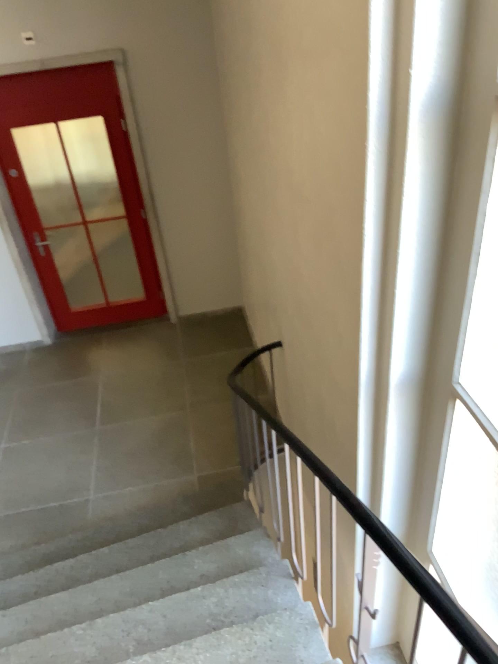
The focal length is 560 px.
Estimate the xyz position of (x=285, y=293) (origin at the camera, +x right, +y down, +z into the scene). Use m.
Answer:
(0.22, -0.18, 3.23)

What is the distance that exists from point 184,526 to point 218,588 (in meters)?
0.75

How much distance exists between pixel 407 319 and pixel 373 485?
0.82 m

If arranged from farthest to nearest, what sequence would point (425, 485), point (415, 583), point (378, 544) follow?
point (425, 485) → point (378, 544) → point (415, 583)

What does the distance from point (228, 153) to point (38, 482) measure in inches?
117

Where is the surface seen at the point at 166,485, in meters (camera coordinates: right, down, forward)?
(-0.57, 1.11, 3.86)

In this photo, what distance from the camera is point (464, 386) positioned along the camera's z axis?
68.0 inches

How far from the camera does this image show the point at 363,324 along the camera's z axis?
1808 mm

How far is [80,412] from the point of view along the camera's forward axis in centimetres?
460

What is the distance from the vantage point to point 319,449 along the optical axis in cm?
308

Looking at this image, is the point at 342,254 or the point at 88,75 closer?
the point at 342,254

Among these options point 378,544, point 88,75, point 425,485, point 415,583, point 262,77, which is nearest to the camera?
point 415,583

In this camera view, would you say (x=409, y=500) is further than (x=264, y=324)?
No

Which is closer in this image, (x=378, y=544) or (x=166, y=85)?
(x=378, y=544)

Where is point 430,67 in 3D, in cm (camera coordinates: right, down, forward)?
(44, -62, 134)

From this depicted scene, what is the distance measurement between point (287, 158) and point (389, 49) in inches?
46.2

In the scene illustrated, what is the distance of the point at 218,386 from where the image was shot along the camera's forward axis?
468 centimetres

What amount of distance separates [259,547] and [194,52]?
141 inches

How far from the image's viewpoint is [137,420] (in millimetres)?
4457

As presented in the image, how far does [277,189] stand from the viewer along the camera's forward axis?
2.93 m

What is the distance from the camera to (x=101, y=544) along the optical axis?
336 cm

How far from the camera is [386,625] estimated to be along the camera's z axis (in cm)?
275

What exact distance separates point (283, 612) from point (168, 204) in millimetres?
3457
